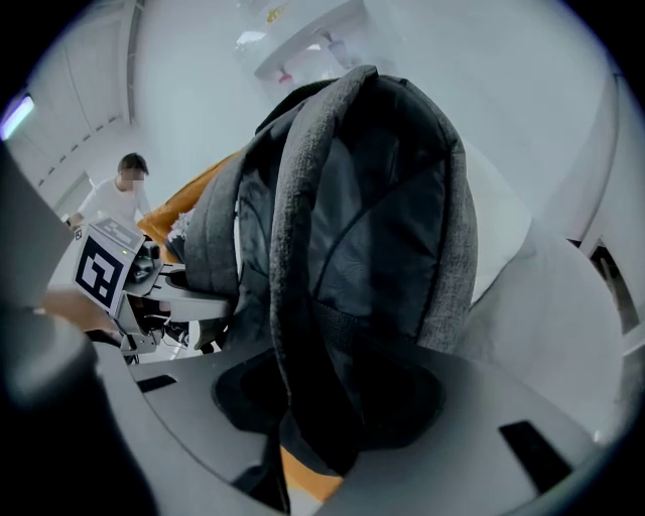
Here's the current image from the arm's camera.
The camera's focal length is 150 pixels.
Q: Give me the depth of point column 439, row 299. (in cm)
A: 8.5 centimeters.
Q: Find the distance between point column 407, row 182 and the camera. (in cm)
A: 8.8 centimeters.
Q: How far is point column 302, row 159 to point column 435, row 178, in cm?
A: 8.1 centimeters.
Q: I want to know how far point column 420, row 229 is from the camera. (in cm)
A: 8.8 centimeters.
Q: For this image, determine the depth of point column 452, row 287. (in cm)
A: 8.1 centimeters.
